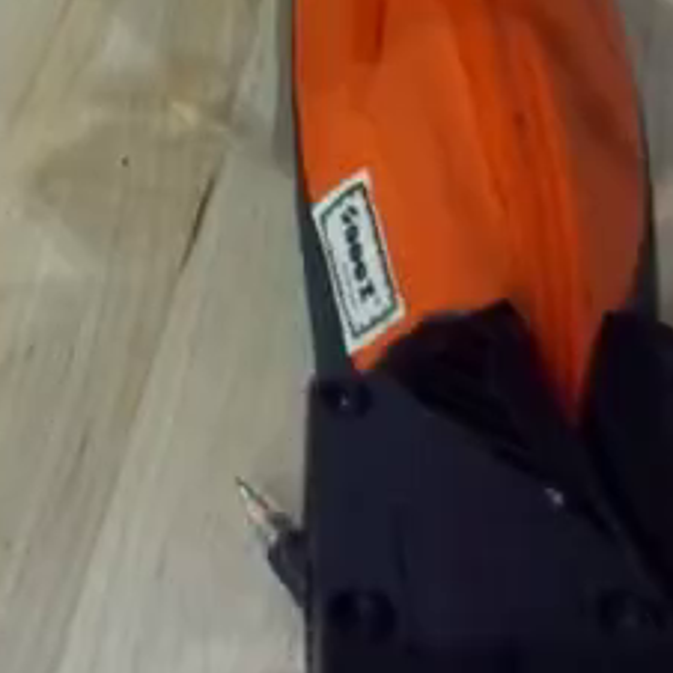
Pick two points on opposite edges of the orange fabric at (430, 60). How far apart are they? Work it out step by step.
Actual size: about 6.7 cm
Endpoints: (295, 73), (624, 43)
Apparent size = sqrt((624 - 295)^2 + (73 - 43)^2) = 330 px
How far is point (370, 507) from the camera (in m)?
0.14
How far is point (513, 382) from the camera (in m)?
0.17
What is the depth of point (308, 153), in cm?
22.7
